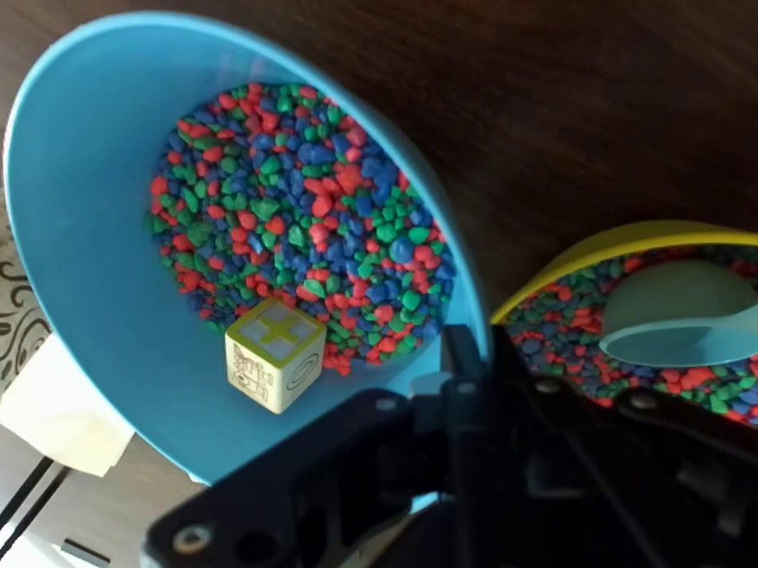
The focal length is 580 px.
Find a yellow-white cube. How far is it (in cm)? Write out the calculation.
Pixel: (275, 356)
Edge pixels: (245, 395), (300, 311)
Apparent size = sqrt((300 - 245)^2 + (395 - 311)^2) = 100 px
True size: about 4.3 cm
Distance from the camera = focal length * true size / apparent size = 580 * 4.3 / 100 = 24.9 cm
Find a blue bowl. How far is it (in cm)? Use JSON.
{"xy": [94, 245], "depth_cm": 23.0}
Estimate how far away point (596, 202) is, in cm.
25.5
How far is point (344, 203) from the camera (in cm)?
22.4
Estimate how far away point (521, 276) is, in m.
0.286
